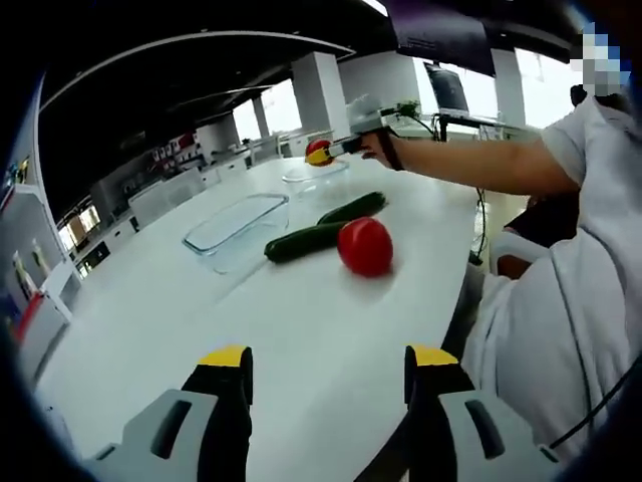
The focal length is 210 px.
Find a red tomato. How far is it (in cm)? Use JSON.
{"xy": [364, 238], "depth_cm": 23.0}
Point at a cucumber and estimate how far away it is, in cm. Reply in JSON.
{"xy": [299, 243], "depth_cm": 30.3}
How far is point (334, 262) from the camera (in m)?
0.286
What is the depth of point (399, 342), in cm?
16.9
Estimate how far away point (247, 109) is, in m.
5.366
